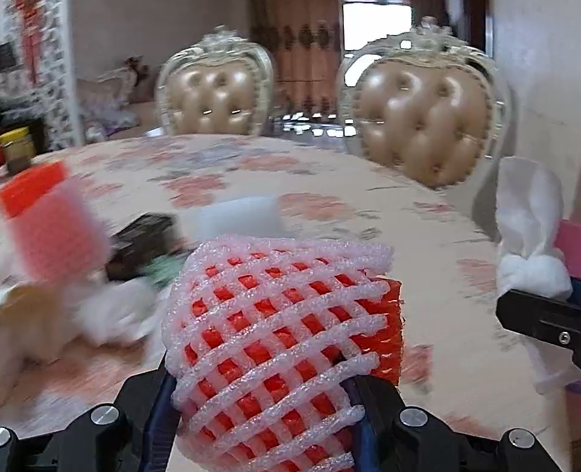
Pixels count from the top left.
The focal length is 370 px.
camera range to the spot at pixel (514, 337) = 25 cm
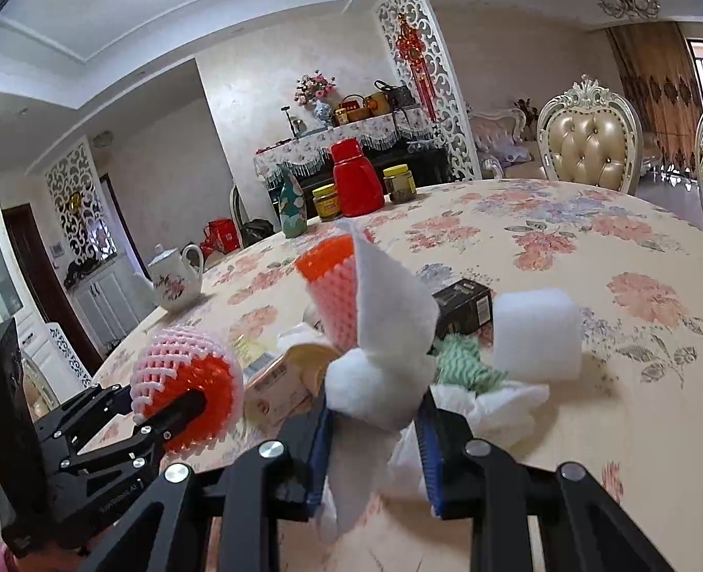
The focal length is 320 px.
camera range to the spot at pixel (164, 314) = 75 cm
